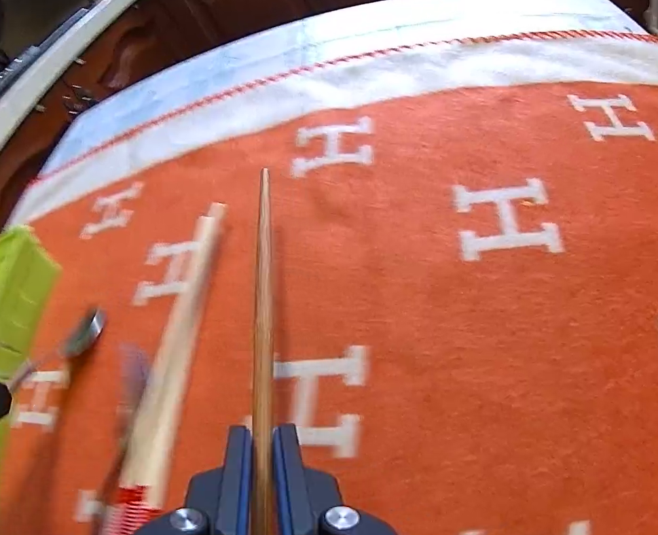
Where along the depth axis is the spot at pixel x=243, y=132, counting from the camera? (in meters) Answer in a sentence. Looking through the camera, the spot at pixel x=243, y=132 is about 0.281 m away.
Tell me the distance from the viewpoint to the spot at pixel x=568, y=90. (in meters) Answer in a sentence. The z-distance from the camera to the spot at pixel x=568, y=90 is 0.217 m.
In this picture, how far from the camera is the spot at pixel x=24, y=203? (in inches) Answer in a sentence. The z-distance from the camera to the spot at pixel x=24, y=203 is 14.8 in.
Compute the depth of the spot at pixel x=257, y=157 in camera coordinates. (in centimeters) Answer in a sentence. Looking through the camera, the spot at pixel x=257, y=157 is about 25.7 cm away.
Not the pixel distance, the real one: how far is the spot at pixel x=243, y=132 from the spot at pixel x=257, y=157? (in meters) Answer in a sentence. The distance separating the spot at pixel x=243, y=132 and the spot at pixel x=257, y=157 is roughly 0.039 m.
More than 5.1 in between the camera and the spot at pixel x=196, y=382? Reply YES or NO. YES.
